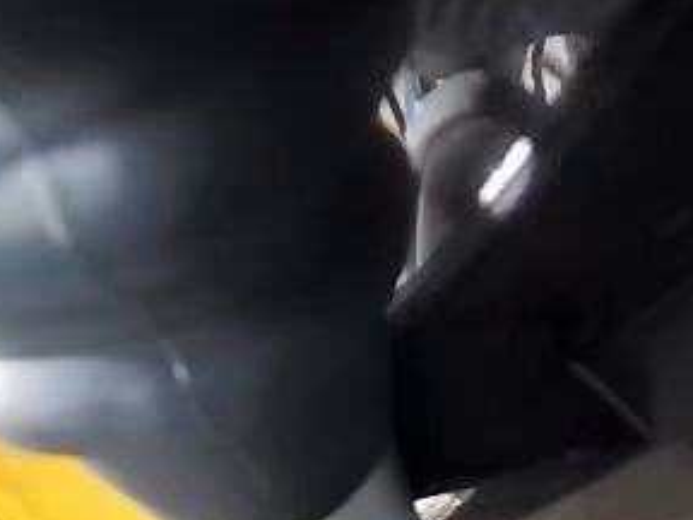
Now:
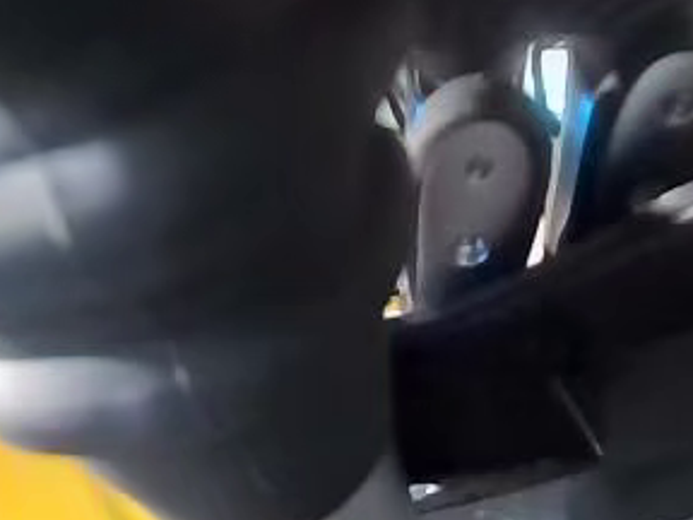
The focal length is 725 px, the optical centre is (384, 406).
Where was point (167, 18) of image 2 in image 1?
on the gripper
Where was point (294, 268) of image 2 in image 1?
on the gripper
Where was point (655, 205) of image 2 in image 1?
moved
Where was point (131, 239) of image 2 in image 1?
on the gripper
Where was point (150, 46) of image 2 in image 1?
on the gripper
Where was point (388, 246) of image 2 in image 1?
on the gripper
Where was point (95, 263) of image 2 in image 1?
on the gripper
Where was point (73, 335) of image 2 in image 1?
on the gripper
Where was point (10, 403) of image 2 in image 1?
on the gripper
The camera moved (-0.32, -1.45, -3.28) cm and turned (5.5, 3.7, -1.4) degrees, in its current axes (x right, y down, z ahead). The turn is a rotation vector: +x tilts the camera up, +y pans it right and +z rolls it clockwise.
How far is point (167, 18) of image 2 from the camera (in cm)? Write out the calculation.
In image 1: it moves with the camera, so can't triangulate
Depth by eye ≈ 4.6 cm
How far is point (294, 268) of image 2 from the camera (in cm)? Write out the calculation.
In image 1: it moves with the camera, so can't triangulate
Depth by eye ≈ 6.2 cm
